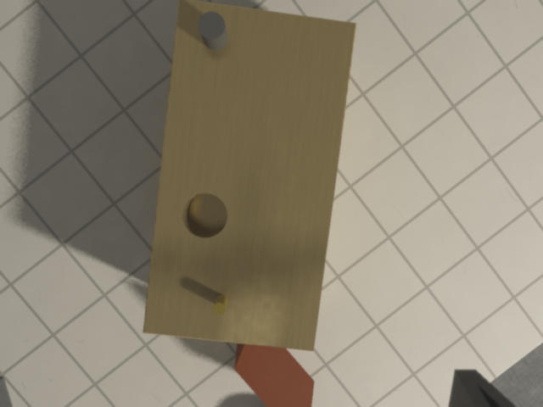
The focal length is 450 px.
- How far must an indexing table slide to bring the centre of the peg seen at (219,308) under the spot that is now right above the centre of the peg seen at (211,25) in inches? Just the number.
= 4.4
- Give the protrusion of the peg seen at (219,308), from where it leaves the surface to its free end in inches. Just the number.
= 0.5
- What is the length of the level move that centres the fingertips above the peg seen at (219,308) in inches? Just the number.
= 0.4
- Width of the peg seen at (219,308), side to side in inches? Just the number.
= 0.2
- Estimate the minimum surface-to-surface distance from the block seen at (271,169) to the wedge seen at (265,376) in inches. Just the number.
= 0.3
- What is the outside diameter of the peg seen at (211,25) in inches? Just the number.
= 0.4
